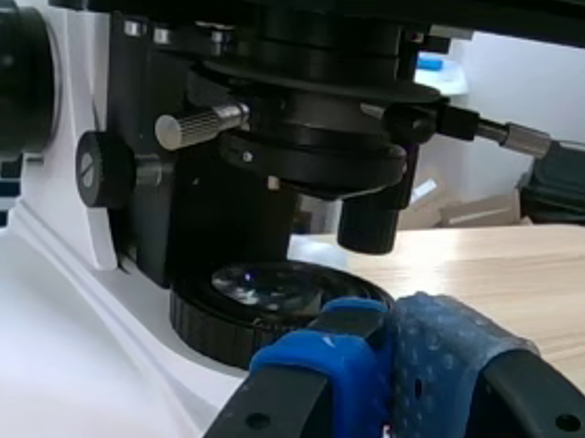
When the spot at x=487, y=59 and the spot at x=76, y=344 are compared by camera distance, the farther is the spot at x=487, y=59.
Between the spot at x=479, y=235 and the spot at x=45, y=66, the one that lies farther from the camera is the spot at x=479, y=235.
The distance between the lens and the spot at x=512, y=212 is 81 inches.
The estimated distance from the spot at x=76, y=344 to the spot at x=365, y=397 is 6 inches.
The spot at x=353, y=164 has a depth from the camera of 8 inches.
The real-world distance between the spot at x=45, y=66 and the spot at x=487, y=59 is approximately 81 inches.
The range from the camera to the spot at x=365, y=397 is 4 inches.
